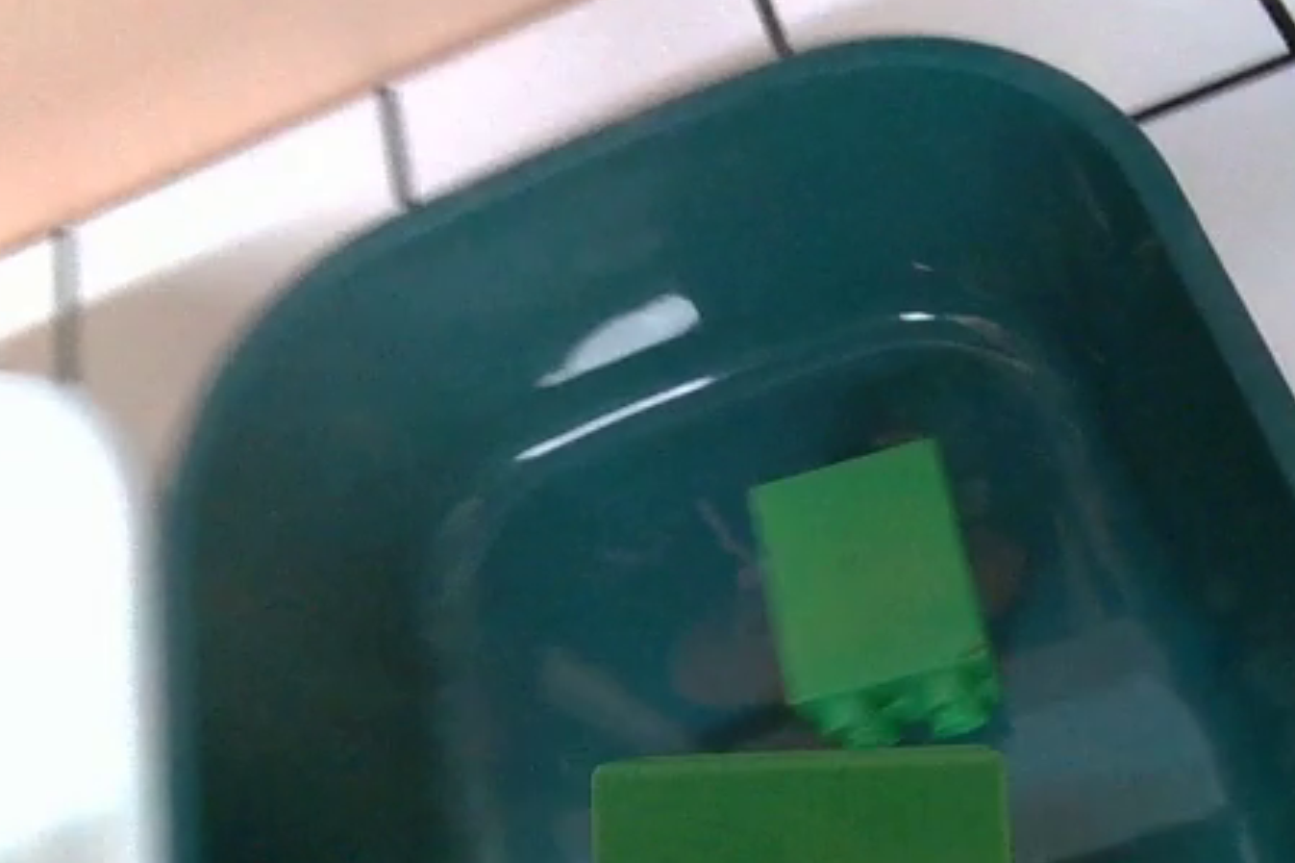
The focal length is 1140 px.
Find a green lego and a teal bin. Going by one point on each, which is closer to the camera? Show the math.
Green lego: at (872, 598), depth: about 18.0 cm
Teal bin: at (460, 544), depth: about 23.4 cm
Compare the depths: 18.0 < 23.4
Closer: green lego
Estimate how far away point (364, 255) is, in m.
0.190
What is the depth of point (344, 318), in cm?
19.4
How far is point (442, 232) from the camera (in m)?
0.189
